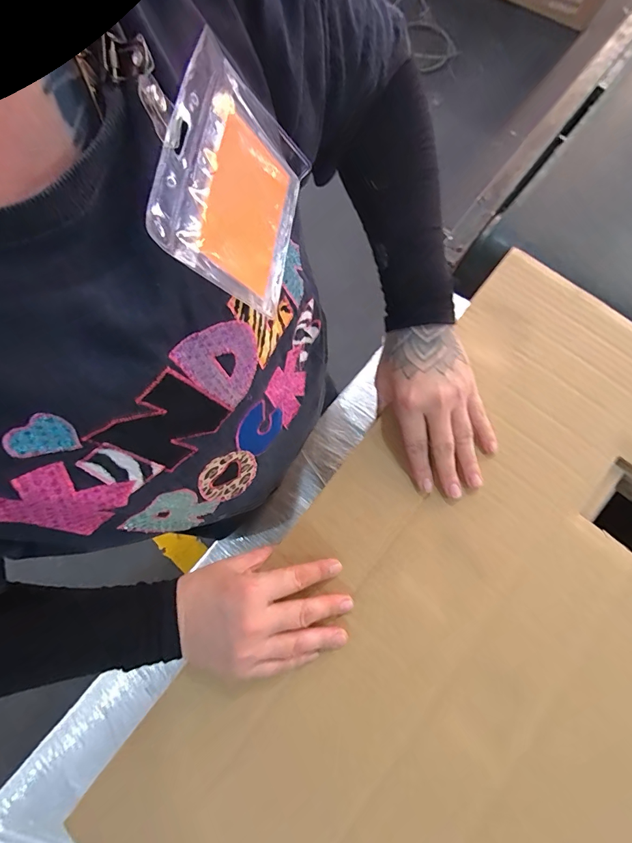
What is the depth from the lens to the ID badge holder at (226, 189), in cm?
20.3
